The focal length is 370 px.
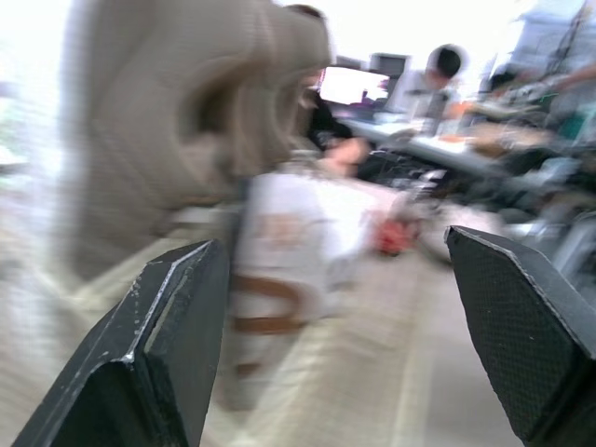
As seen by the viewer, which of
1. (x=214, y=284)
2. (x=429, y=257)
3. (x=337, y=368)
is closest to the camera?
(x=214, y=284)

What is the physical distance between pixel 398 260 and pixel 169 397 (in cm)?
48.1

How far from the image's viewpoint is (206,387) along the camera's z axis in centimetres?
7.8

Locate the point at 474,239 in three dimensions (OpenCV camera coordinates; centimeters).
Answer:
(4.2, 0.5, 8.8)

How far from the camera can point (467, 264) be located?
92mm

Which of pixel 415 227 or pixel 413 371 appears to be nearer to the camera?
pixel 413 371

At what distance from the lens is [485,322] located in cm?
8.2

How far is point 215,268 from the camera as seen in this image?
3.38 inches

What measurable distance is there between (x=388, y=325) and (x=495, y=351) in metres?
0.327

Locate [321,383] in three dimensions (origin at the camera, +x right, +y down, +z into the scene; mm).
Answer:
(18, 138, 309)

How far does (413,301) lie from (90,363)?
0.421m

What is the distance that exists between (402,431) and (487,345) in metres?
0.242

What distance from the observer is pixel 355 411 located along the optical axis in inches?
11.40

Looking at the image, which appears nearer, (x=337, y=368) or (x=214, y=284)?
(x=214, y=284)

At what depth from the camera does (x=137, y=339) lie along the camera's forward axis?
57 millimetres

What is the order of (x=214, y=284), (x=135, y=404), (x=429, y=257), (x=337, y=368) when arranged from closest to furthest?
(x=135, y=404) → (x=214, y=284) → (x=337, y=368) → (x=429, y=257)

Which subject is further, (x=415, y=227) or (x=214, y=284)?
(x=415, y=227)

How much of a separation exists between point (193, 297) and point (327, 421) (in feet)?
0.827

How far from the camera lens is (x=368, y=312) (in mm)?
404

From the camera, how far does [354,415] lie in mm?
286

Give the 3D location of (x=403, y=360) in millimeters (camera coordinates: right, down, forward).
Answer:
(98, 134, 347)

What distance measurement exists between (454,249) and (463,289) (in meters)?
0.011

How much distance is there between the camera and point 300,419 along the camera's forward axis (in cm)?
27.5
